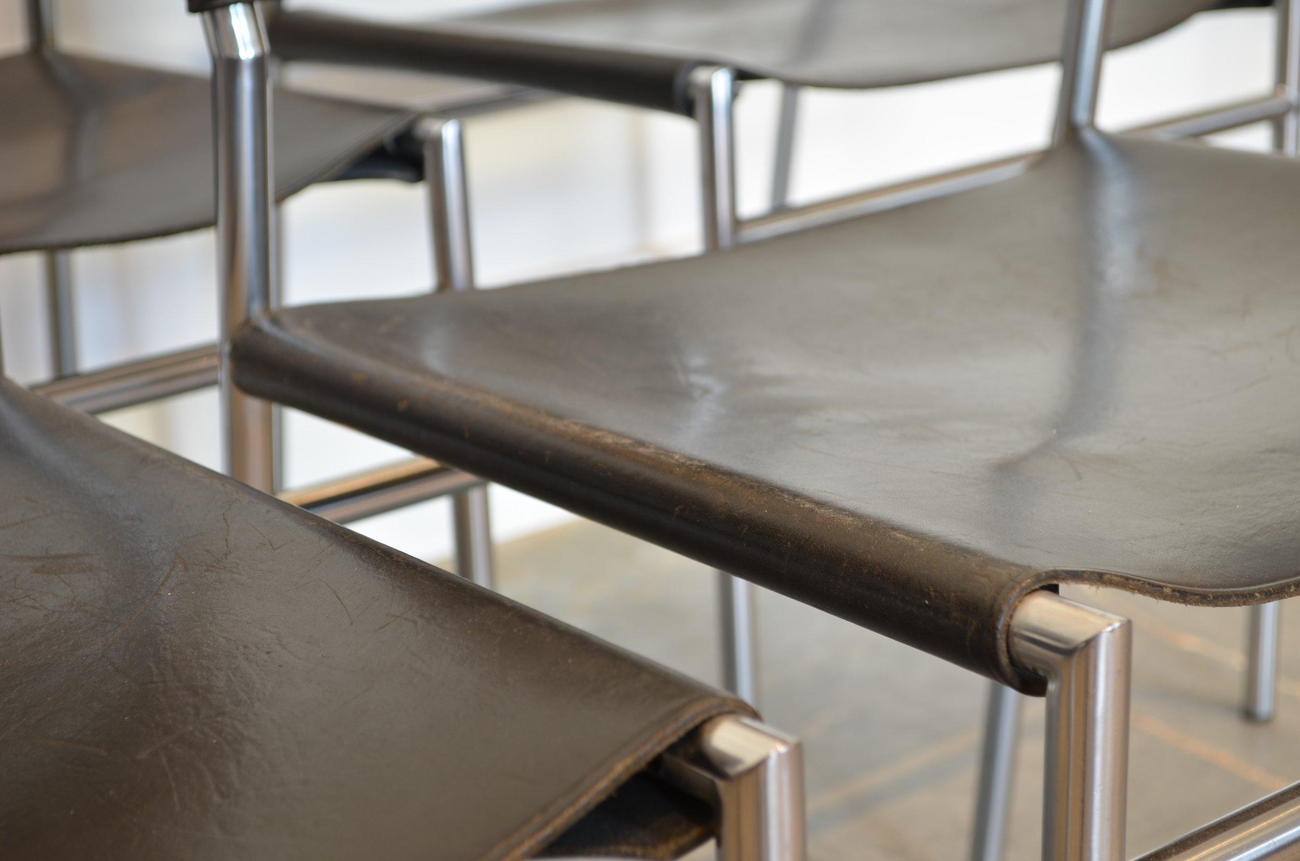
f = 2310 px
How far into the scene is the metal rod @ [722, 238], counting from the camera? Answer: 1.317 m
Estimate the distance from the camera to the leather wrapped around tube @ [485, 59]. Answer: 1.384 m
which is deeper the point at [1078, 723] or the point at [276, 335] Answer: the point at [276, 335]
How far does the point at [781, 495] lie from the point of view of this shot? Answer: 0.856 m
